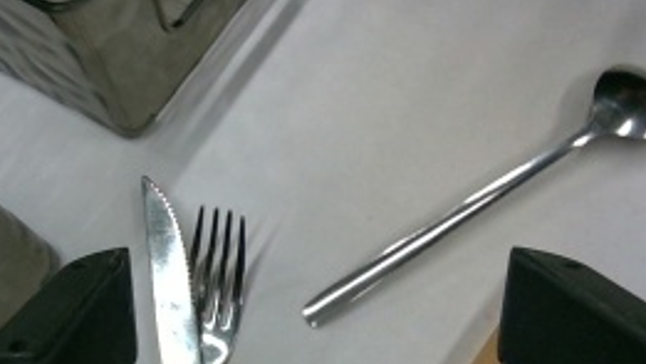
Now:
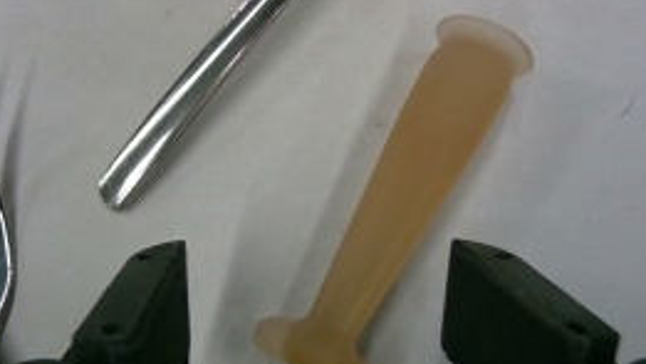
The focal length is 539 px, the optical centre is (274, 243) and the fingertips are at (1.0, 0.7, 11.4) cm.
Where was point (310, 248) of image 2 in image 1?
out of view
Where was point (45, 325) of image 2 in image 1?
out of view
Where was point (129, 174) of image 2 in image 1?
[324, 305]
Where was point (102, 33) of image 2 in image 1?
[327, 218]
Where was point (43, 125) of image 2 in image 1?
[276, 261]
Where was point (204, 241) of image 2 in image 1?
[363, 360]
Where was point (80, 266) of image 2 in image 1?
[277, 354]
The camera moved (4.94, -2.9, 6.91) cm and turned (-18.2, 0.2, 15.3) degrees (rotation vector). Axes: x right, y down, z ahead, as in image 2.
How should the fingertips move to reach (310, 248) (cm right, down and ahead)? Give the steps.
Match in image 1: out of view, so can't triangulate
Depth by eye ≈ 12.4 cm
Right of the camera = (x - centre x) × depth / focal length = (310 - 274) × 12.4 / 539 = 0.8 cm
Down from the camera = (y - centre y) × depth / focal length = (248 - 243) × 12.4 / 539 = 0.1 cm
Offset = (right, down, depth) - fingertips = (0.8, 0.1, 12.4) - (1.0, 0.7, 11.4) = (-0.2, -0.6, 1.0) cm
Would closing now pinch that exact spot? maybe
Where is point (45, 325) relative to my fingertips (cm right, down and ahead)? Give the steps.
Match in image 1: out of view, so can't triangulate
Depth by eye ≈ 13.0 cm
Right of the camera = (x - centre x) × depth / focal length = (45 - 274) × 13.0 / 539 = -5.5 cm
Down from the camera = (y - centre y) × depth / focal length = (325 - 243) × 13.0 / 539 = 2.0 cm
Offset = (right, down, depth) - fingertips = (-5.5, 2.0, 13.0) - (1.0, 0.7, 11.4) = (-6.5, 1.3, 1.6) cm
Would closing now pinch that exact spot? no
